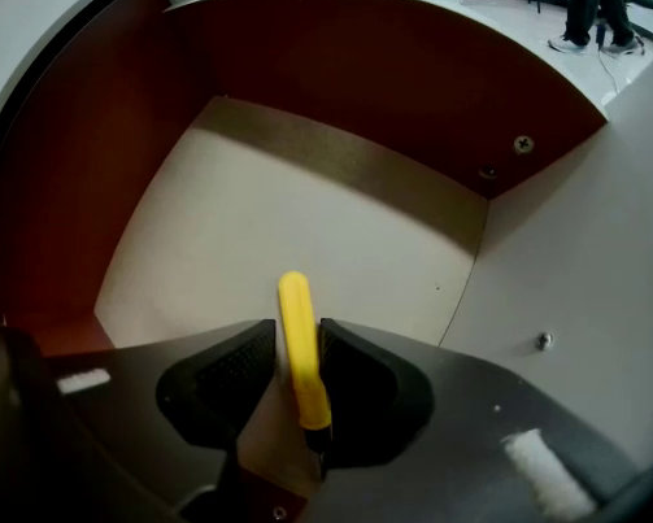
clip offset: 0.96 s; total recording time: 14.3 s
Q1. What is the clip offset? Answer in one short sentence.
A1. The clip offset is 0.96 s.

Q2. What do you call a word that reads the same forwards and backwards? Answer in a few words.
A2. A palindrome

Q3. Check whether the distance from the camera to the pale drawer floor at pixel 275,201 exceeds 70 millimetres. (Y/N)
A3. Y

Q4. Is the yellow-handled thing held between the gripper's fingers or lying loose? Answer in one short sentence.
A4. It is held between the gripper's two fingers.

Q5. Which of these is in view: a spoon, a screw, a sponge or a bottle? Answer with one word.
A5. Screw

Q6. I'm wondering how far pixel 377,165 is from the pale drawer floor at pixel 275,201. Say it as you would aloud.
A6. eighty-three millimetres

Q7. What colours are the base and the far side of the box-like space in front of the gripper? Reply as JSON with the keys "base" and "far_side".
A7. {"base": "cream", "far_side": "reddish brown"}

